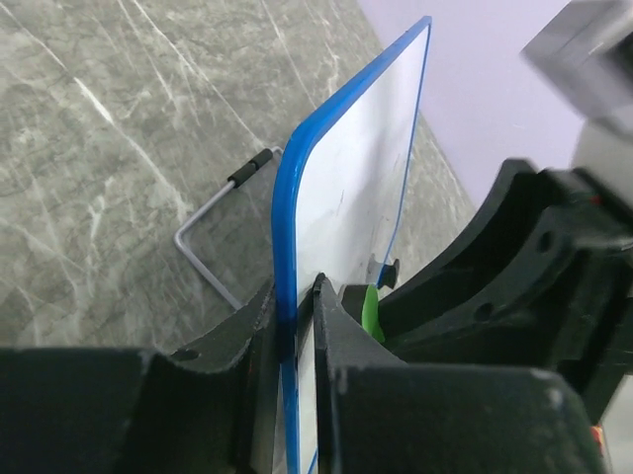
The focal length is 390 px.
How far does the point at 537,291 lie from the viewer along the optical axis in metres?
0.133

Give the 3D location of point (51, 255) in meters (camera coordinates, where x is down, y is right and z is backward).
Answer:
(0.008, -0.130, -0.189)

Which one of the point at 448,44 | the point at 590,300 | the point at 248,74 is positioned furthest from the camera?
the point at 448,44

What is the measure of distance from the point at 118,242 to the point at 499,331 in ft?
0.647

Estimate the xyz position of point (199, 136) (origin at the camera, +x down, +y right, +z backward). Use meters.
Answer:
(-0.078, -0.087, -0.291)

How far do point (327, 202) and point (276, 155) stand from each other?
23.9cm

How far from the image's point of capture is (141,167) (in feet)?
0.801

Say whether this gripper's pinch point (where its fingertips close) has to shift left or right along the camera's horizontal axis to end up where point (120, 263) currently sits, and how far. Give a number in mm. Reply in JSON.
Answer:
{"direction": "left", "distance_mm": 102}

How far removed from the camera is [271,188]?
0.334m

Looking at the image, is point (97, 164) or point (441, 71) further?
point (441, 71)

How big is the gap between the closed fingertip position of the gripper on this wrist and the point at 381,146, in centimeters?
9.4

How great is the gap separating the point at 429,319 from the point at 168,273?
0.499ft

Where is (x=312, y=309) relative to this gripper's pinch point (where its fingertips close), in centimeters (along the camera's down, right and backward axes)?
(0.7, 0.5, 1.4)

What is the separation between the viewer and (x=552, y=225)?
0.130 meters

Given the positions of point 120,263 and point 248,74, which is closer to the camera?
point 120,263

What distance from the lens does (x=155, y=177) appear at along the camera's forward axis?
24.9 cm

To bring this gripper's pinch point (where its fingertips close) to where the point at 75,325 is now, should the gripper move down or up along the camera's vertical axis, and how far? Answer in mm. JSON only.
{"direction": "down", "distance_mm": 24}

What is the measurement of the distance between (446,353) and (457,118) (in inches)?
28.73

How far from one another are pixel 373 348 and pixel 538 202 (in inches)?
4.58

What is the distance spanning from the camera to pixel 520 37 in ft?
2.236

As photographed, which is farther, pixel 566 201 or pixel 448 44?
pixel 448 44

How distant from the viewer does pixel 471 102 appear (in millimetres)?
763

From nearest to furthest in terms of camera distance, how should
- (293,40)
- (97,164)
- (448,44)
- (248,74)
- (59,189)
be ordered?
(59,189) < (97,164) < (248,74) < (293,40) < (448,44)

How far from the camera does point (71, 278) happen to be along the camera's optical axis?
191 mm

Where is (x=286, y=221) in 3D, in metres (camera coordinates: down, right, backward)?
(-0.004, -0.007, -0.096)

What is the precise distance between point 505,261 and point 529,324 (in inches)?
1.25

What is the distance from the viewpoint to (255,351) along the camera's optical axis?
3.11 inches
